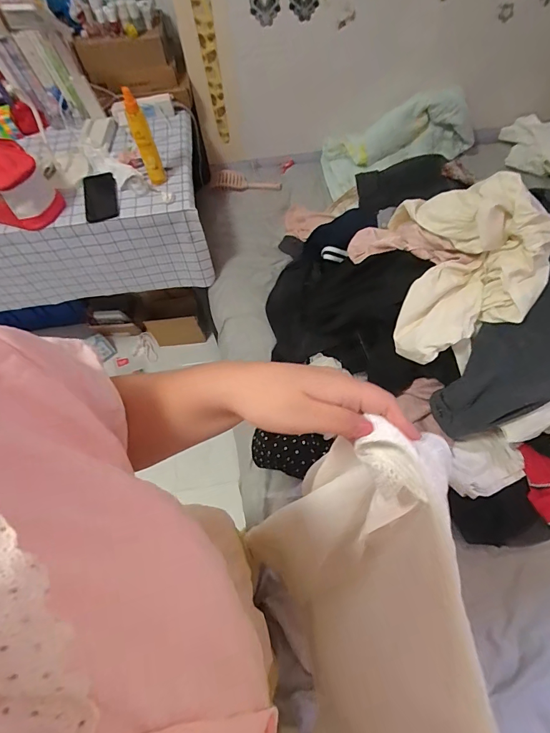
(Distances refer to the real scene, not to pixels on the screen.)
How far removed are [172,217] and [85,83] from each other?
0.455 m

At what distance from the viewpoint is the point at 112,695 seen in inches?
7.22

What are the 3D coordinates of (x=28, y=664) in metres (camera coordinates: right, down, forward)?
(-0.090, 0.109, 0.150)

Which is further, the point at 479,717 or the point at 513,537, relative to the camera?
the point at 513,537

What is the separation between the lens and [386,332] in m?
0.771

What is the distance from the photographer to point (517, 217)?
2.180ft

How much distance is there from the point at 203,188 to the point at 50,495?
4.268 ft

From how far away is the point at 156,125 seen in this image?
1152 millimetres

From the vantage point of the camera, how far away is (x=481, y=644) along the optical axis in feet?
2.315

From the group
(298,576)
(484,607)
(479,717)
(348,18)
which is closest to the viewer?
(479,717)

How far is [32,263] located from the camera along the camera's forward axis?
1.039 metres

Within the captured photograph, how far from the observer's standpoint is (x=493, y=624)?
0.715m

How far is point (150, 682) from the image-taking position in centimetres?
19.6

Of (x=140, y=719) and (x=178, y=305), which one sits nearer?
(x=140, y=719)

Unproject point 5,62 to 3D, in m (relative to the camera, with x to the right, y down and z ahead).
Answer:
(-0.712, -0.807, 1.064)

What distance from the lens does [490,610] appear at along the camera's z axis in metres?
0.728

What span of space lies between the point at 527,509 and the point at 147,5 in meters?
1.575

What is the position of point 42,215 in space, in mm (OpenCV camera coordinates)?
(-548, -358, 952)

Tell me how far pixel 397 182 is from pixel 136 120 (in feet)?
2.068

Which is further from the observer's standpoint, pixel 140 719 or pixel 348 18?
pixel 348 18

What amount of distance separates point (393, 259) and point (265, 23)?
0.852 meters

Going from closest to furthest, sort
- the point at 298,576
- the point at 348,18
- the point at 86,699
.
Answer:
1. the point at 86,699
2. the point at 298,576
3. the point at 348,18

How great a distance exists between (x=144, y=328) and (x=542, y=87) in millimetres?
1599
